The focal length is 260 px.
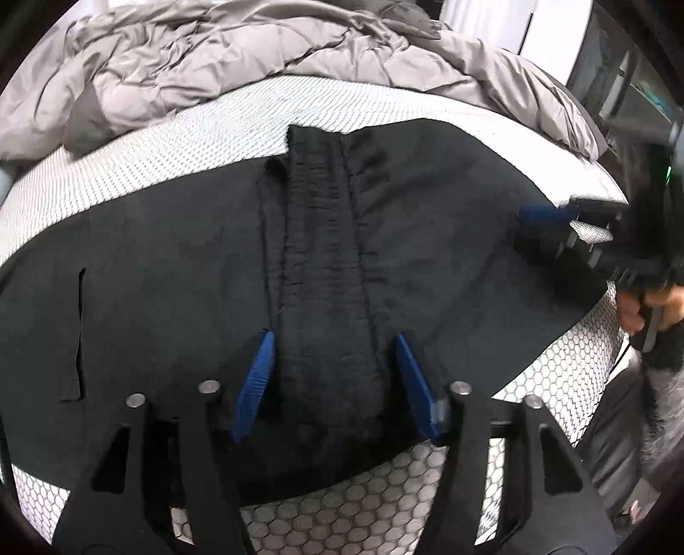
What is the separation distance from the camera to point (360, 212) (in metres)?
0.171

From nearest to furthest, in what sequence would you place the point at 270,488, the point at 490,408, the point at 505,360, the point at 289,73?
1. the point at 490,408
2. the point at 270,488
3. the point at 505,360
4. the point at 289,73

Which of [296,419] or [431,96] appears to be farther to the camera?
[431,96]

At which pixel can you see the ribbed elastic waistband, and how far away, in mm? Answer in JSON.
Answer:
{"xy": [325, 235], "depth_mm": 155}

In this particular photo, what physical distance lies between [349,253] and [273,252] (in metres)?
0.043

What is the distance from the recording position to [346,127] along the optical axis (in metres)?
0.340

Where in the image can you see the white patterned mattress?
[171, 141]

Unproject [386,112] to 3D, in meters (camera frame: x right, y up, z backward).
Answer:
(0.095, 0.288, -0.408)

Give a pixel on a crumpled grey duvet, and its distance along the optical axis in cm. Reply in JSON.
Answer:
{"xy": [257, 56], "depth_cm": 41.8}

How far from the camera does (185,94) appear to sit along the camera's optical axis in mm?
359

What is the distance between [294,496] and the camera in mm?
84

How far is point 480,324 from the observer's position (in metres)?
0.138

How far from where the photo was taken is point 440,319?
0.445ft

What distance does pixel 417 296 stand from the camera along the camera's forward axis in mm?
142

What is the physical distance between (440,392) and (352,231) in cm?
11.0

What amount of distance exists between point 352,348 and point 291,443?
0.051 meters

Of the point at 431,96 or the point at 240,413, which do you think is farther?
the point at 431,96

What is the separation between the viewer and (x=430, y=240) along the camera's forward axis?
16.6 cm

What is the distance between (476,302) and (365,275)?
7.2cm

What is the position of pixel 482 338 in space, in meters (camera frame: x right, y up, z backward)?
(0.086, -0.038, -0.134)
